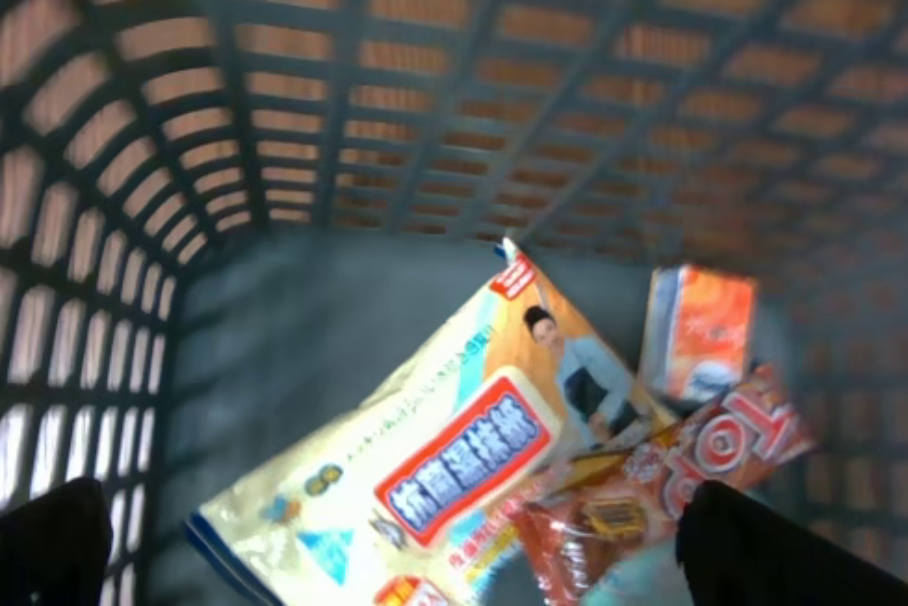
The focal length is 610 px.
Prompt: Splitting the photo down the middle, which half would be wrong to throw away if the red packet seen at (665, 497) is needed, right or left?
Response: Right.

Prompt: Sweeping a sheet leftward across the whole view, which ends up covered last: the red packet seen at (665, 497) or the white-and-yellow packet seen at (424, 469)?
Response: The white-and-yellow packet.

